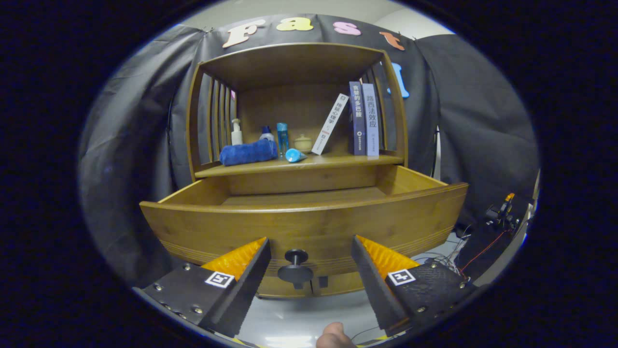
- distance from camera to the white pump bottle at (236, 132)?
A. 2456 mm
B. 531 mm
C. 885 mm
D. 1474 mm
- B
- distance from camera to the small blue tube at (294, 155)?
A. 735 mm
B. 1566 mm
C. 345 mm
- C
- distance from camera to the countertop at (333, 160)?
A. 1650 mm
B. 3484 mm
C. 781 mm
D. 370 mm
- D
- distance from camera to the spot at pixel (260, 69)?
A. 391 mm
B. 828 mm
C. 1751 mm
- A
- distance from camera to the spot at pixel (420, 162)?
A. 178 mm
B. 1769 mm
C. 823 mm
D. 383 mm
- C
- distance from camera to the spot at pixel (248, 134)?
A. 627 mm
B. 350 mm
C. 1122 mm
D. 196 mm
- A
